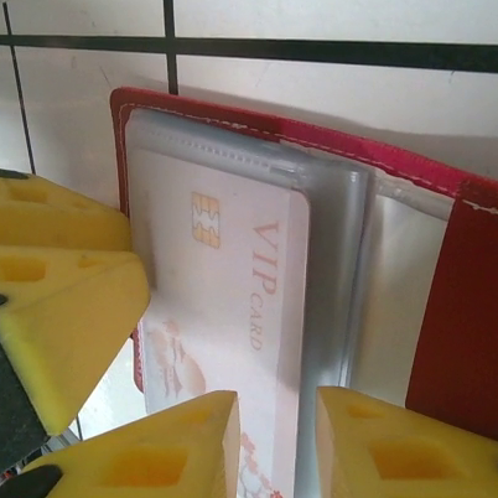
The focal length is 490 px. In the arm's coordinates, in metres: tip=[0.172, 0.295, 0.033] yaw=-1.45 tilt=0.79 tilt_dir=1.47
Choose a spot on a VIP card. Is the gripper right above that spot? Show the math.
VIP card: at (228, 290)
Spot straight below the gripper: (304, 394)
Offset right in the picture ~ -0.021 m
Offset up in the picture ~ 0.017 m
Picture right, in the arm's axes = (cos(yaw), sin(yaw)) = (cos(-1.45), sin(-1.45)) = (0.121, -0.993)
Picture up, in the arm's axes = (-sin(yaw), cos(yaw)) = (0.993, 0.121)
Move = offset right * picture right + offset up * picture up = -0.021 * (0.121, -0.993) + 0.017 * (0.993, 0.121) = (0.014, 0.023) m
Target = tip + move = (0.172, 0.295) + (0.014, 0.023) = (0.186, 0.318) m
Distance to move = sqrt(0.014**2 + 0.023**2) = 0.027 m
Lined up (within 0.02 m)? 0.027 >= 0.02, so no
